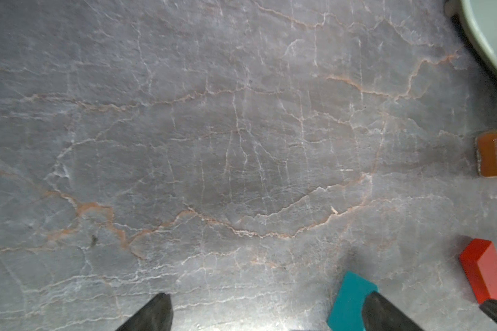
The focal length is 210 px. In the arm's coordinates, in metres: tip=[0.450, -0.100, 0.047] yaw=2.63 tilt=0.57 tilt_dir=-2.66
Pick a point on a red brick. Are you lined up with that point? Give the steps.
Red brick: pixel (479, 257)
Going straight down, the gripper lands at: (245, 268)
Offset right in the image: about 0.215 m
Offset up in the image: about -0.012 m (measured parallel to the ground, though from here the point appears above the landing spot)
Image right, in the arm's axes = (cos(yaw), sin(yaw)) = (cos(2.63), sin(2.63)) = (-0.872, 0.490)
Image up, in the arm's axes = (-sin(yaw), cos(yaw)) = (-0.490, -0.872)
Move = offset right * image right + offset up * image up = 0.215 * (-0.872, 0.490) + (-0.012) * (-0.490, -0.872) = (-0.182, 0.116) m
New position = tip + move = (0.450, -0.100) + (-0.182, 0.116) = (0.268, 0.016) m
Distance to move = sqrt((-0.182)^2 + 0.116^2) = 0.216 m
Lined up (within 0.02 m)? 0.216 >= 0.02, so no
